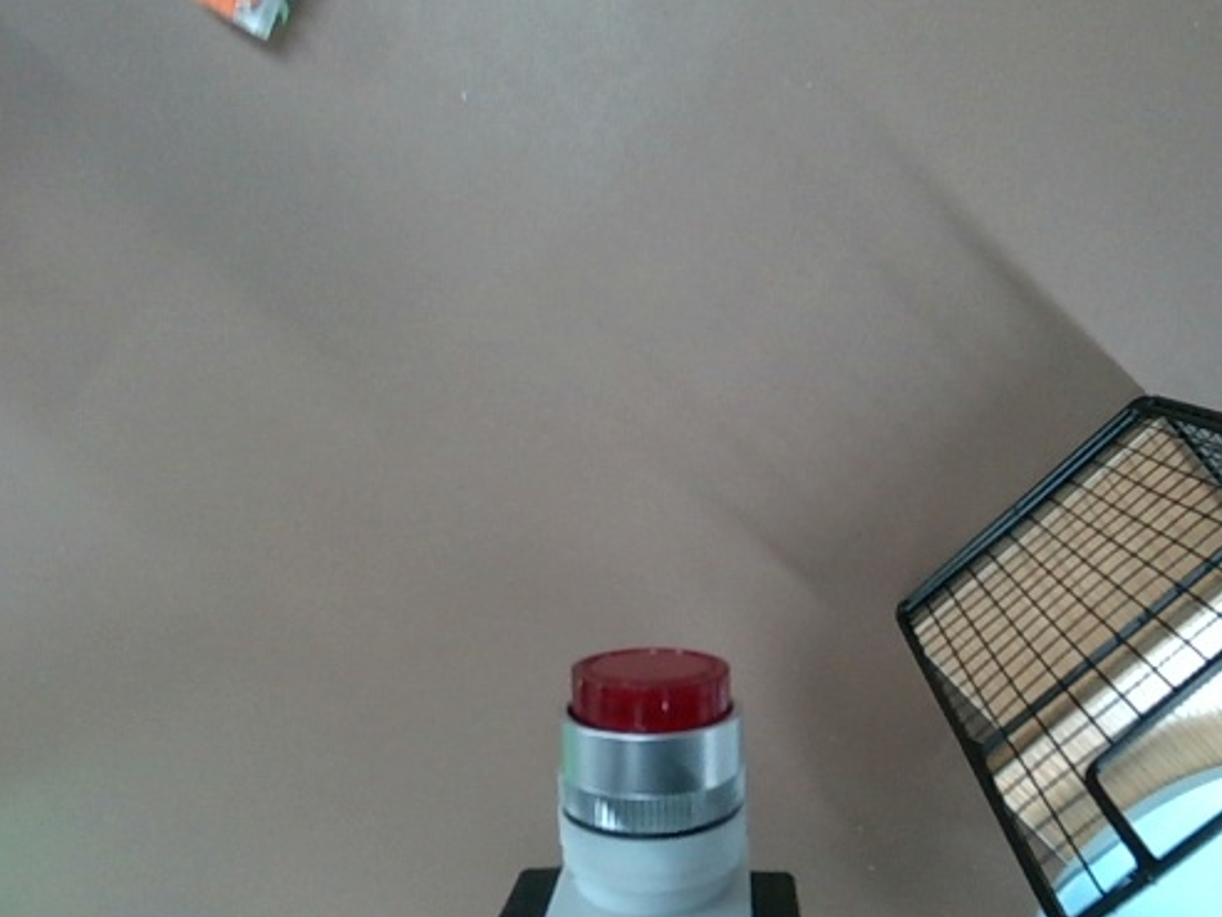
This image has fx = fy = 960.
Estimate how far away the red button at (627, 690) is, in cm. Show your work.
True size ~ 2.2 cm
Edges: (573, 690), (727, 690)
Size in pixels = 727 - 573 = 154 px
Depth = focal length * true size / size in pixels = 960 * 2.2 / 154 = 13.7 cm
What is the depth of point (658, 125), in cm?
41.7
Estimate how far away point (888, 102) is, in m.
0.412
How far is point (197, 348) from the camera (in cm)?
45.2
